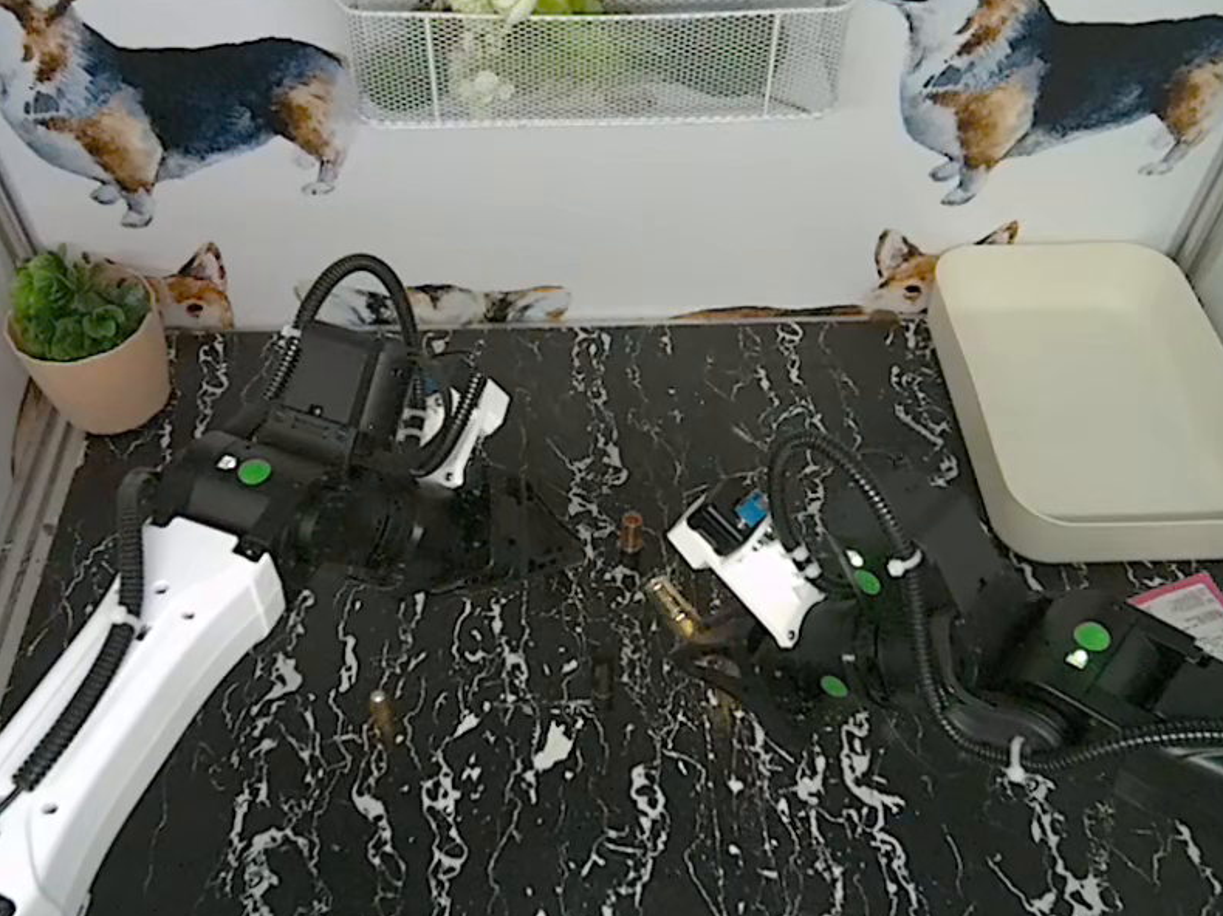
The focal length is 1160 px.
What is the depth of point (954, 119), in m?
1.101
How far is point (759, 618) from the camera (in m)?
0.640
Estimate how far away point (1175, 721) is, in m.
0.497
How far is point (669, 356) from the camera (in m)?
1.220
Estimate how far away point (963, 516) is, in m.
0.546
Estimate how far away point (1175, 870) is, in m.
0.875
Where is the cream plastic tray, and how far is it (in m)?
(1124, 464), 0.769 m
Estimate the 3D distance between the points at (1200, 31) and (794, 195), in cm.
37.9
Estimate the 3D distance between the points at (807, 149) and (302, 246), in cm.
52.0
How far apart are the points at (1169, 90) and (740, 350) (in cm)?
46.8
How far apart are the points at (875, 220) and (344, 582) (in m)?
0.627
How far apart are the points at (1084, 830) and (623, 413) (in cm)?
54.7
